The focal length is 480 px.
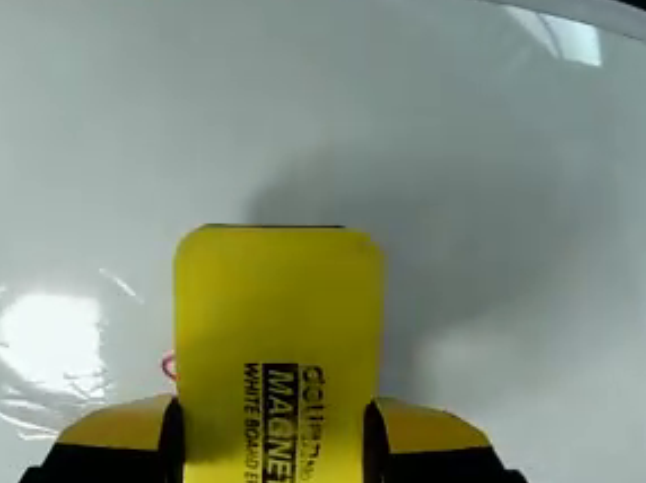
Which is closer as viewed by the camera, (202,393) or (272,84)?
(202,393)

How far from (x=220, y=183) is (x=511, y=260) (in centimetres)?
10.8

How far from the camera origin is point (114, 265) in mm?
153

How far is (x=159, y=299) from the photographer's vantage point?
6.13 inches

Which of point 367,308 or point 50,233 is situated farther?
point 50,233

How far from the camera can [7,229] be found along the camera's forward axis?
0.148 metres

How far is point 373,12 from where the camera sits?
0.508 feet

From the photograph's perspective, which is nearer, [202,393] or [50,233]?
[202,393]

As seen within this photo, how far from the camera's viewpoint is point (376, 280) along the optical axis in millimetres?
110

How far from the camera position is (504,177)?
16.4 cm

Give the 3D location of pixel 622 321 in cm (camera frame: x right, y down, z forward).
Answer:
(12.9, 3.7, 17.4)

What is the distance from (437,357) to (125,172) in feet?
0.419

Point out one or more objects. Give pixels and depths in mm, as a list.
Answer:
- yellow eraser [278,323]: 107 mm

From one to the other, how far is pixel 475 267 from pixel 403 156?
0.155 ft

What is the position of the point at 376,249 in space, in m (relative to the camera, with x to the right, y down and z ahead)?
(0.012, 0.002, 0.111)

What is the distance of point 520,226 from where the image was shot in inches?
6.53

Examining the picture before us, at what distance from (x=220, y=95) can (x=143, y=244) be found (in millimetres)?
57

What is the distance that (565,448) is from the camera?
0.578 ft
